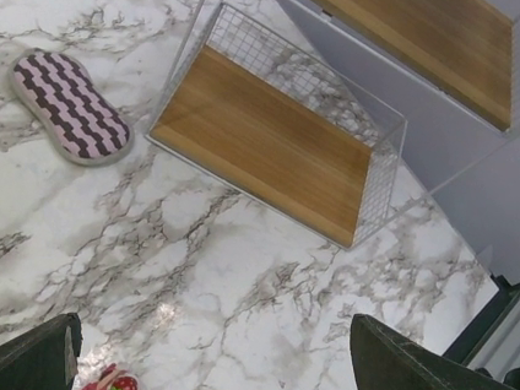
1. How long is the smooth light wooden shelf board near column 226, row 118, as best you can tell? Tell me briefly.
I make the smooth light wooden shelf board near column 226, row 118 about 28.7 cm.
2. Please tell me the depth of the smooth light wooden shelf board near column 226, row 118 as seen from the camera. Tell me briefly.
Somewhere near 62.6 cm.
